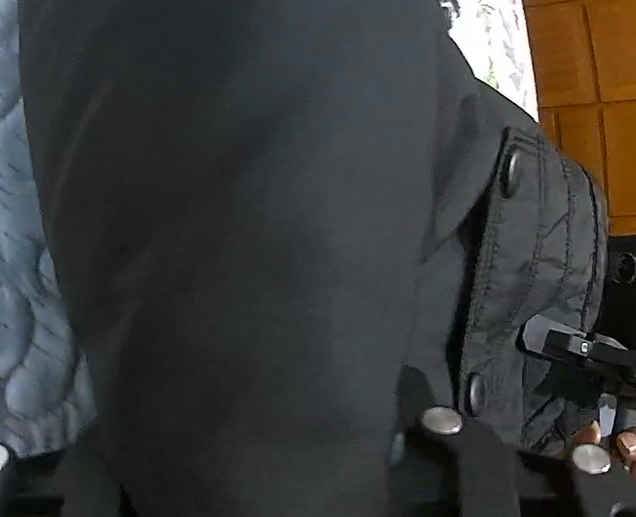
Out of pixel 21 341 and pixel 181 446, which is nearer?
pixel 181 446

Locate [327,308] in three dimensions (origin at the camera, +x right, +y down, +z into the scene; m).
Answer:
(0.001, 0.007, 0.069)

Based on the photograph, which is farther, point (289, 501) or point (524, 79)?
point (524, 79)

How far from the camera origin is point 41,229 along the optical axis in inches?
5.14

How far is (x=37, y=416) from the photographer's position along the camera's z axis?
0.13 metres

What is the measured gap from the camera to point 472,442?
8.2 cm

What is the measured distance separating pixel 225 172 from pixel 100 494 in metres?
0.06

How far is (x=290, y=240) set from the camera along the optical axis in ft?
0.22

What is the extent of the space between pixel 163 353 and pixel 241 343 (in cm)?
1.2

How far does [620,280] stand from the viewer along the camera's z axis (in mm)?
301

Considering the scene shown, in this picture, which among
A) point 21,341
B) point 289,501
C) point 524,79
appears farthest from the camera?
point 524,79

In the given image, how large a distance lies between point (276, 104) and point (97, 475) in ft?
0.22

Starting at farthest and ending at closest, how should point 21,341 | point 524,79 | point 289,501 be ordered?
point 524,79 > point 21,341 > point 289,501

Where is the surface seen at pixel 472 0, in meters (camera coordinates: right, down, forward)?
(0.156, -0.248, 0.426)

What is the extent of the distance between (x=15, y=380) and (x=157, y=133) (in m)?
0.10

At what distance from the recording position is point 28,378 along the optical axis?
12.4 centimetres

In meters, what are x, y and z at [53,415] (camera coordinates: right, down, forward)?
(-0.078, 0.049, 0.130)

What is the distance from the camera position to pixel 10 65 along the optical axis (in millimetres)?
119

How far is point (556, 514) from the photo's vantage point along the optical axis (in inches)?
2.84

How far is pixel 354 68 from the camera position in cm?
7.2

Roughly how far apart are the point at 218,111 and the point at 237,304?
2.7cm
